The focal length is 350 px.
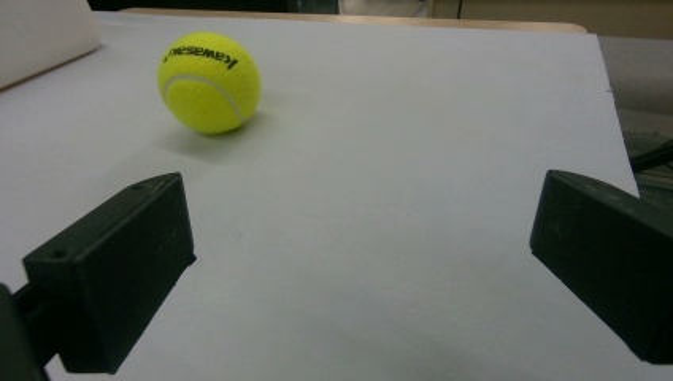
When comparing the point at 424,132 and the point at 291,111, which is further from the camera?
the point at 291,111

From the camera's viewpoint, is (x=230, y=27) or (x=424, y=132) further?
(x=230, y=27)

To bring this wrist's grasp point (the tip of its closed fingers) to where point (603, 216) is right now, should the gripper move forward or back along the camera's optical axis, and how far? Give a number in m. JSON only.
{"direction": "back", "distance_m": 0.043}

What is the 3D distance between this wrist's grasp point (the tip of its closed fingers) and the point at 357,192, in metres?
0.077

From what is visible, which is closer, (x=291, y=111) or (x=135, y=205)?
(x=135, y=205)

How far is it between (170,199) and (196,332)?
0.270 feet

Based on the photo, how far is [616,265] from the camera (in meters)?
0.067

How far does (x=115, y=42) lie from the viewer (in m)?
0.462

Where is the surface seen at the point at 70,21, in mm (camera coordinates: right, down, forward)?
(-300, -191, 387)

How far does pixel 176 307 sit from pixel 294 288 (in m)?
0.051

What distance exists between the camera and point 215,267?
160 millimetres

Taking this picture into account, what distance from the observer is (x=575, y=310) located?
12.7 centimetres

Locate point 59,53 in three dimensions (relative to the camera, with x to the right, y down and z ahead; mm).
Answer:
(-311, -154, 386)

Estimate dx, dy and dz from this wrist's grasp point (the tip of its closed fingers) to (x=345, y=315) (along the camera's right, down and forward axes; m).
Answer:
(-0.005, 0.043, 0.024)

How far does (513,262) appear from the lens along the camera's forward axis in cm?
14.6

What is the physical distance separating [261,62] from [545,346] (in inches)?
13.08

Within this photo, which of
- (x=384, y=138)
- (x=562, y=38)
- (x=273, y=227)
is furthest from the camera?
(x=562, y=38)

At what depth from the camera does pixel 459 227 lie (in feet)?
0.535

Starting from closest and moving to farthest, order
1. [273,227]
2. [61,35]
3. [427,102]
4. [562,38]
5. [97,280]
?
[97,280], [273,227], [427,102], [562,38], [61,35]

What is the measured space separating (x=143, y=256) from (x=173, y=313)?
0.090 m

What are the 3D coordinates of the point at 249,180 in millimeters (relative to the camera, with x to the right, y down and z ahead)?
(-52, -6, 207)

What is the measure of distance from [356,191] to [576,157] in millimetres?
125

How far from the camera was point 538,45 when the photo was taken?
1.026 feet

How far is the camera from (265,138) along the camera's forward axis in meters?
0.240

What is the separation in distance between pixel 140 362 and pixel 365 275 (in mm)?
94

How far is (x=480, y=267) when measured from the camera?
0.146m

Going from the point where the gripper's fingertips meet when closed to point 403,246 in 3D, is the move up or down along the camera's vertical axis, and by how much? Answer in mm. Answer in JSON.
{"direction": "down", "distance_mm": 19}
